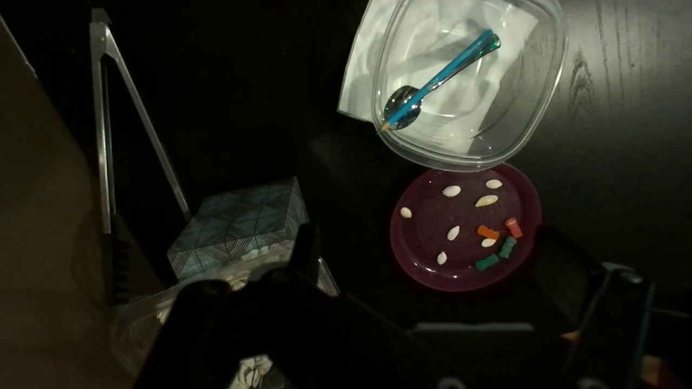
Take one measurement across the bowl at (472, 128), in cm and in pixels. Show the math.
Actual size ≈ 16.2 cm
Opposite edges: (373, 85), (556, 85)
Size in pixels = 556 - 373 = 183 px
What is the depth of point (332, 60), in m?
0.425
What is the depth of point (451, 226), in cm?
50.0
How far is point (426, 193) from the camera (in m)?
0.483
